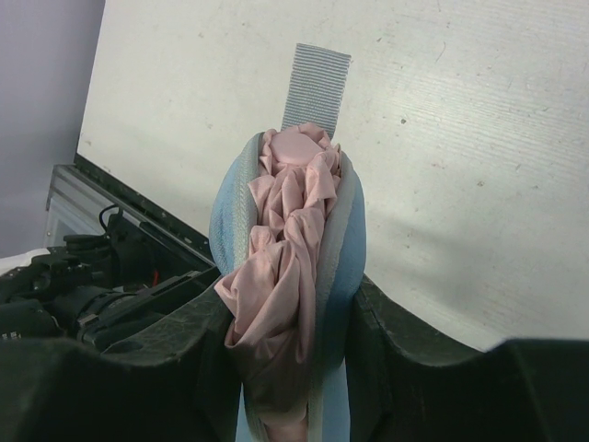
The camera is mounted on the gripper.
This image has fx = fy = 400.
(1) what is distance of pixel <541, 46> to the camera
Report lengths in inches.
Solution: 12.6 in
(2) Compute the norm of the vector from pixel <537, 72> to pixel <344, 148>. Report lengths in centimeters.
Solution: 18.5 cm
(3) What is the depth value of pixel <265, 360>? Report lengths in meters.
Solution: 0.100 m
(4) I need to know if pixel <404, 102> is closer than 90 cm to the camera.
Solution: Yes
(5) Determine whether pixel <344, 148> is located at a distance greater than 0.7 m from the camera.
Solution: No
